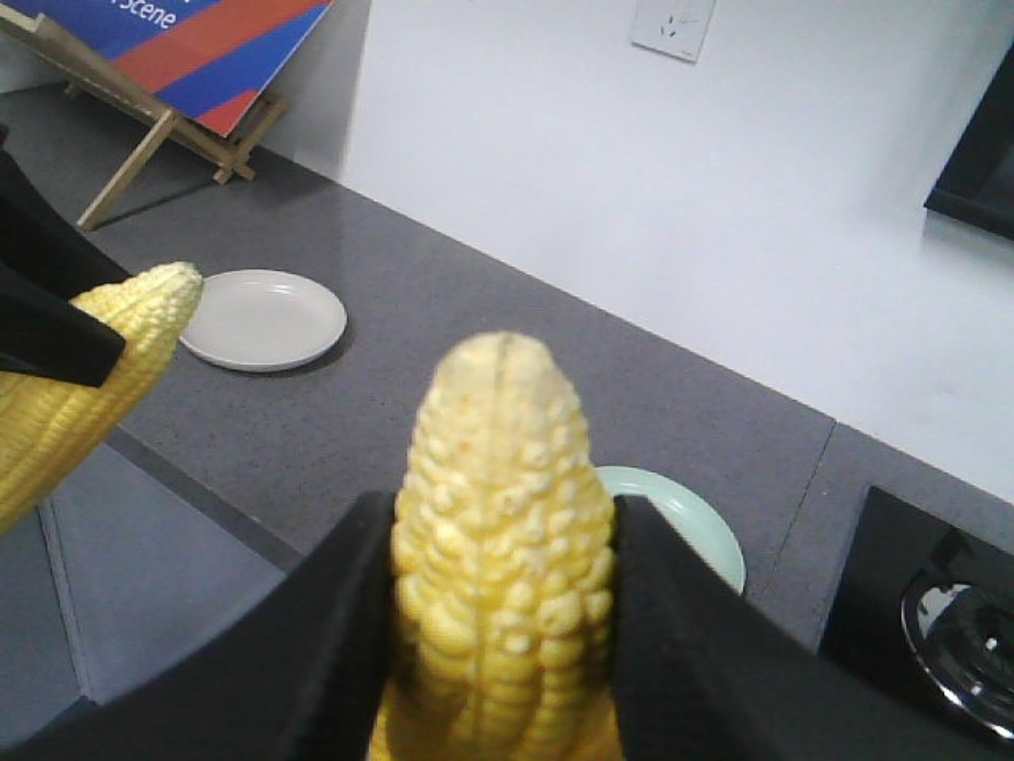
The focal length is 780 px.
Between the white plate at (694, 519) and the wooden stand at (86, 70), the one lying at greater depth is the wooden stand.
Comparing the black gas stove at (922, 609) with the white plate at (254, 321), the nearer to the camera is the black gas stove.
